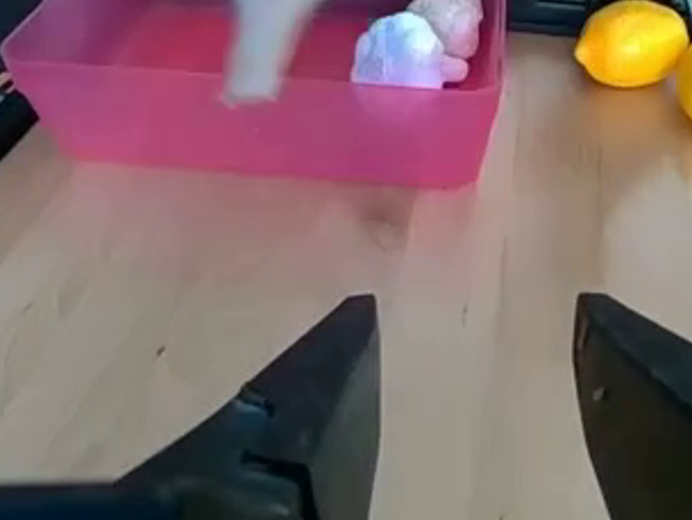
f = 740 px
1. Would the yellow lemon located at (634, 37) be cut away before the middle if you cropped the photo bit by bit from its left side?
no
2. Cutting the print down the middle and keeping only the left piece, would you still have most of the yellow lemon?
no
